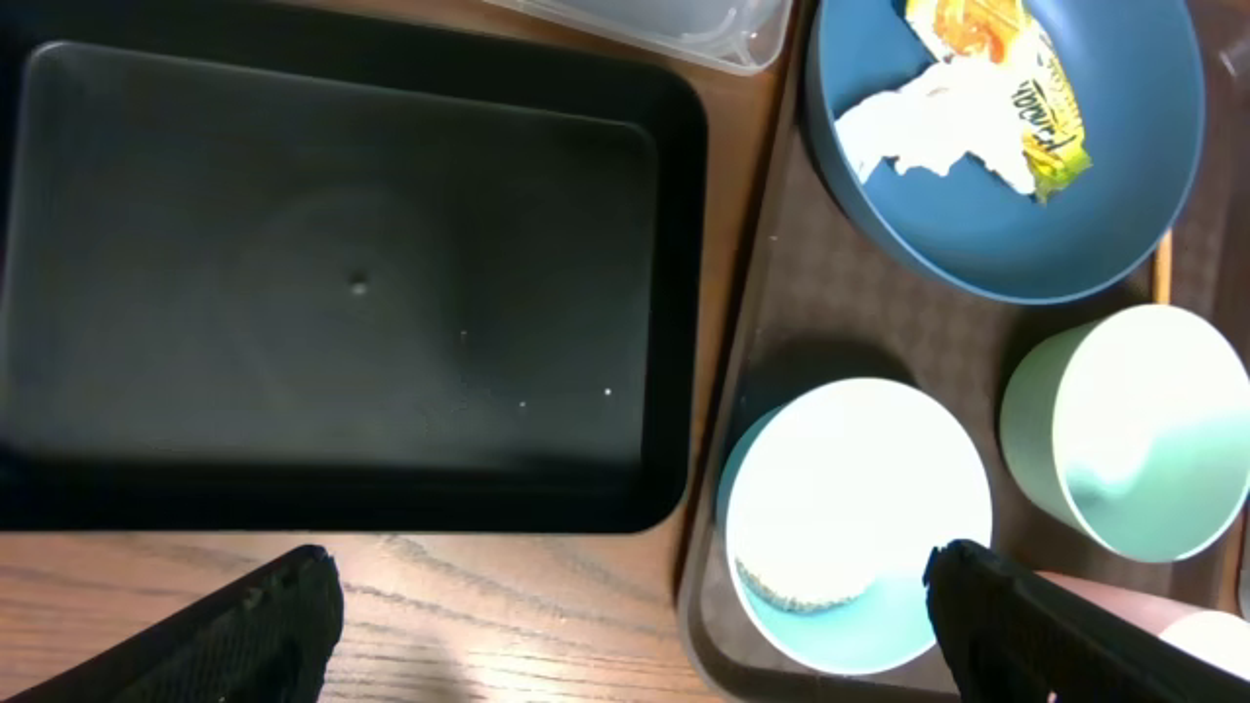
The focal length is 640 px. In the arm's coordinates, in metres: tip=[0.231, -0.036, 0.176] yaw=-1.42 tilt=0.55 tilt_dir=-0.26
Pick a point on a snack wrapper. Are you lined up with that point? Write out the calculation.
Snack wrapper: at (987, 30)
Going straight down, the gripper lands at: (524, 449)
Gap right in the image ≈ 0.213 m
Gap up in the image ≈ 0.201 m
Image right, in the arm's axes = (cos(yaw), sin(yaw)) = (cos(-1.42), sin(-1.42)) = (0.150, -0.989)
Image up, in the arm's axes = (-sin(yaw), cos(yaw)) = (0.989, 0.150)
Move = gap right × image right + gap up × image up = 0.213 × (0.150, -0.989) + 0.201 × (0.989, 0.150) = (0.231, -0.181) m
New position = tip + move = (0.231, -0.036) + (0.231, -0.181) = (0.462, -0.217) m
Distance to move = √(0.231² + (-0.181)²) = 0.293 m
Lined up (within 0.02 m)? 0.293 ≥ 0.02, so no
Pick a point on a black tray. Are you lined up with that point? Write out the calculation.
Black tray: at (348, 303)
Going straight down, the gripper lands at: (524, 449)
Gap right in the image ≈ -0.073 m
Gap up in the image ≈ 0.060 m
Image right, in the arm's axes = (cos(yaw), sin(yaw)) = (cos(-1.42), sin(-1.42)) = (0.150, -0.989)
Image up, in the arm's axes = (-sin(yaw), cos(yaw)) = (0.989, 0.150)
Move = gap right × image right + gap up × image up = -0.073 × (0.150, -0.989) + 0.060 × (0.989, 0.150) = (0.048, 0.081) m
New position = tip + move = (0.231, -0.036) + (0.048, 0.081) = (0.279, 0.045) m
Distance to move = √(0.048² + 0.081²) = 0.094 m
Lined up (within 0.02 m)? 0.094 ≥ 0.02, so no
